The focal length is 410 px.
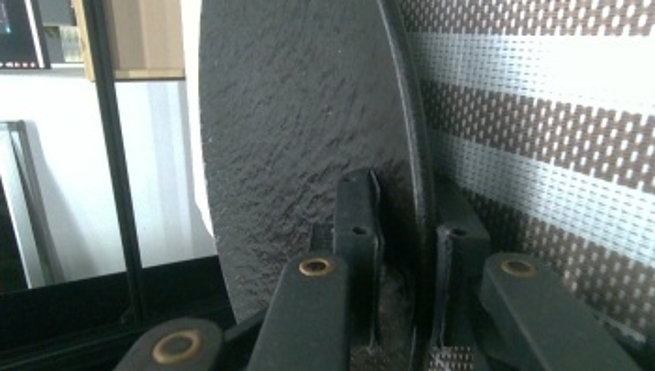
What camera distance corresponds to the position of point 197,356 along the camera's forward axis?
55 mm

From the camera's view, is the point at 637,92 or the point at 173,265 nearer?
the point at 637,92

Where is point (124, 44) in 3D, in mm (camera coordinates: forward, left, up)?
(1268, 619, 432)

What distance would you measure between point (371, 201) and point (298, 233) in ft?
0.269

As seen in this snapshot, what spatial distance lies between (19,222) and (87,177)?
208 mm

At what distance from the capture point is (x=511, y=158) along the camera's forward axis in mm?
81

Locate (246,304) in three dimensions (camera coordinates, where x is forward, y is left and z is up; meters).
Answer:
(0.211, 0.041, -0.061)

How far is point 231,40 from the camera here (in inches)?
7.53

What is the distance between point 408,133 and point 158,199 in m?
1.468

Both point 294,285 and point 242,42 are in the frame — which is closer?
point 294,285

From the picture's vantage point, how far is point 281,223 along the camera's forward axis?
0.584ft

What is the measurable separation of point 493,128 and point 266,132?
0.375 ft

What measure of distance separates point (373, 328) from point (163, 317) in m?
1.286

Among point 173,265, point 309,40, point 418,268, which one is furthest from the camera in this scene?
point 173,265

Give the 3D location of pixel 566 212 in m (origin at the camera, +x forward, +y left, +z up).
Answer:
(0.073, -0.044, -0.005)

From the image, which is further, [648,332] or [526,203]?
[526,203]

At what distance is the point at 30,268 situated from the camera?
1.241 m

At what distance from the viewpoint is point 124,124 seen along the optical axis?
4.286 ft

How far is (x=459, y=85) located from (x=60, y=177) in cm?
141.5

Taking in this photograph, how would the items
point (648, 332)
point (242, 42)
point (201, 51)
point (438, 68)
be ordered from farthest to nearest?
point (201, 51) > point (242, 42) > point (438, 68) > point (648, 332)

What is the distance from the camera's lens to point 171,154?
4.532 feet

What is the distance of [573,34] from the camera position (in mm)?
67

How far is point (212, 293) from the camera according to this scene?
4.219 ft
